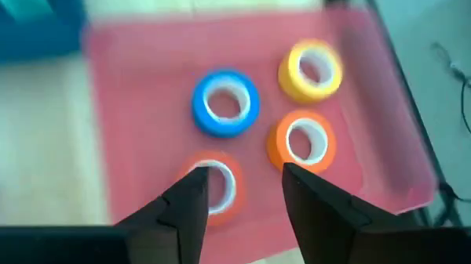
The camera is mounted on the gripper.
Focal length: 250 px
Q1. Suppose the image is rotated 180 degrees. Which of the yellow tape roll at pixel (312, 51) or the orange tape roll at pixel (302, 120) would end up nearer the bottom edge?
A1. the yellow tape roll

Q2. Suppose the camera were aimed squarely at the yellow tape roll at pixel (312, 51). Which way, right or left, should it pan to center the blue tape roll at pixel (229, 81)?
A2. left

Q3. Tap the blue tape roll at pixel (229, 81) on its left side, camera view. Does the blue tape roll at pixel (229, 81) end up farther or closer, relative to the orange tape roll at pixel (302, 120)?
A3. closer

Q4. If the robot turned its wrist camera as little as possible so that the yellow tape roll at pixel (312, 51) ended up dead centre, would it turn right or left?
A4. right

